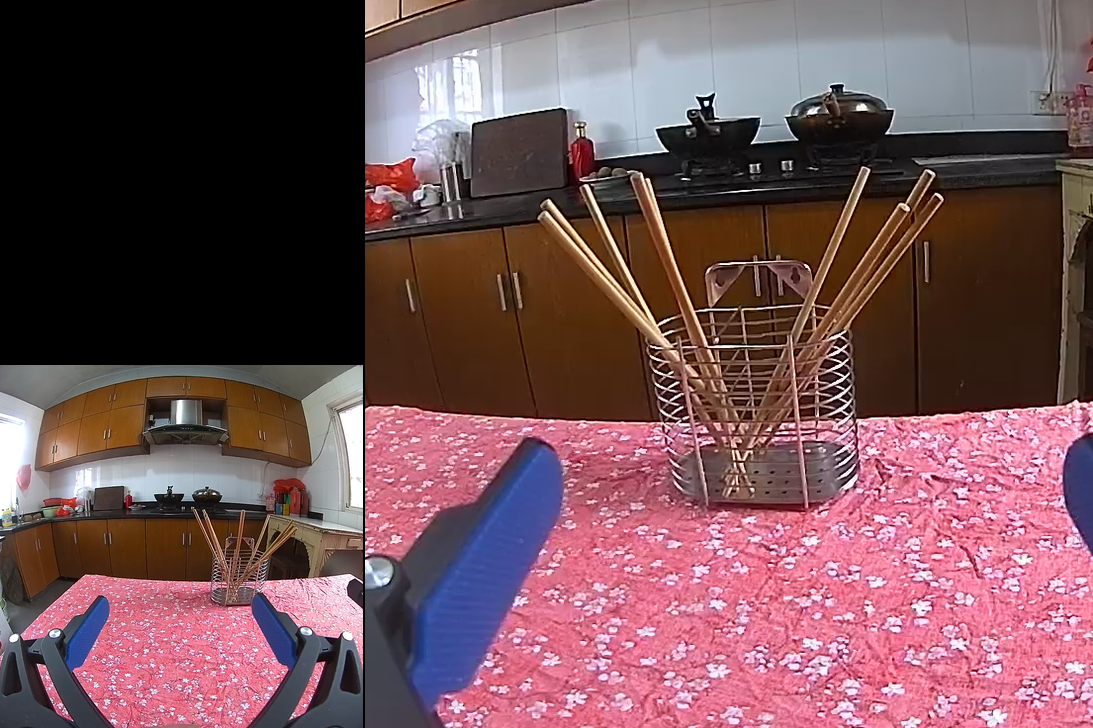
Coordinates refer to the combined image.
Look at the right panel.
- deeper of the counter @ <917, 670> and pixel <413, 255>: pixel <413, 255>
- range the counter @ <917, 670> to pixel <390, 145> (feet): 8.7
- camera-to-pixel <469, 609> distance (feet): 0.3
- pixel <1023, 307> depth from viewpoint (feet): 4.7
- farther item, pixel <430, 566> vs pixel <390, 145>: pixel <390, 145>
